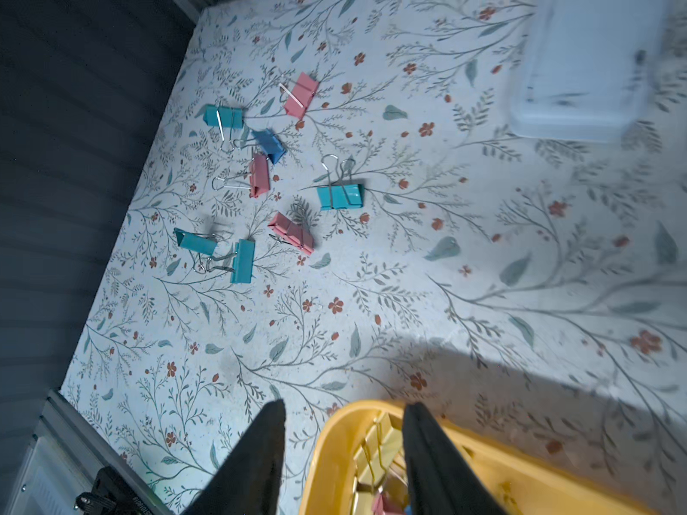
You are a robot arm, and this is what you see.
Question: In the wrist camera, up or down from the end effector centerline, how far is the blue clip at [266, 138]? Roughly is fine.
Answer: 0.04m up.

Question: Looking at the image, does the teal binder clip at [338, 197] sit to the right of the end effector? (yes/no)
Answer: no

Question: does the tool need to go right to center on the blue clip at [266, 138]
(yes/no)
Answer: no

